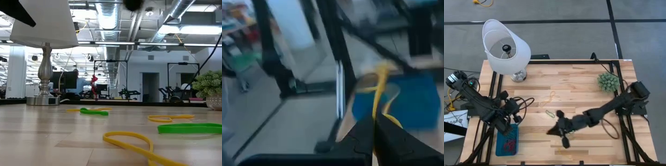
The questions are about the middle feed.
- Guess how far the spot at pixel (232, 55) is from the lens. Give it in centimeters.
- It's about 387.3 centimeters away.
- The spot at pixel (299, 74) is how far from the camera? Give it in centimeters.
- 305.6 centimeters.
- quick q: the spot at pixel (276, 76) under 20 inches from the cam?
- Nope
